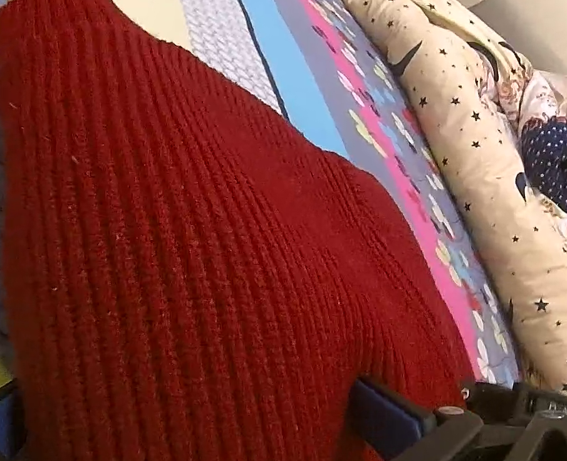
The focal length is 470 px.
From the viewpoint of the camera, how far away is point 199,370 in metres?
0.10

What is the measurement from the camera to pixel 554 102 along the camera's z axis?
124.1cm

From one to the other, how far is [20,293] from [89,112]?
55mm

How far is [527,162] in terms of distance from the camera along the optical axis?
1138 millimetres

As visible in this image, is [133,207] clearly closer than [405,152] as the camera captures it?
Yes

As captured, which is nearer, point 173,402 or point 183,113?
point 173,402

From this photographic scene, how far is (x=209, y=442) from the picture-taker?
9.6cm

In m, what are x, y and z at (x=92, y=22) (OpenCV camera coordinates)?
(-0.064, -0.076, 0.144)

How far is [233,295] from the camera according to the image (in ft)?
0.37

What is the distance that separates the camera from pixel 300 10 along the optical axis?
0.76 meters

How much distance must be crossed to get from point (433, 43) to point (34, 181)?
108.0cm

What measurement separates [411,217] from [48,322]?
1.701ft

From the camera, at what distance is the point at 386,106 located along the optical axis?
0.85m

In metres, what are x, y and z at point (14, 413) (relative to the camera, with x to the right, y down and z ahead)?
(-0.068, 0.046, 0.098)

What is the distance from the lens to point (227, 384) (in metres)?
0.10

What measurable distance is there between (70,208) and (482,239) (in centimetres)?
83.3

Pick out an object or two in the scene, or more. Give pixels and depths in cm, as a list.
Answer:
- dark red knitted garment (176, 237): 11.2 cm
- cream star-printed quilt (465, 111): 91.2 cm

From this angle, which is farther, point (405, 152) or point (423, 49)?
point (423, 49)
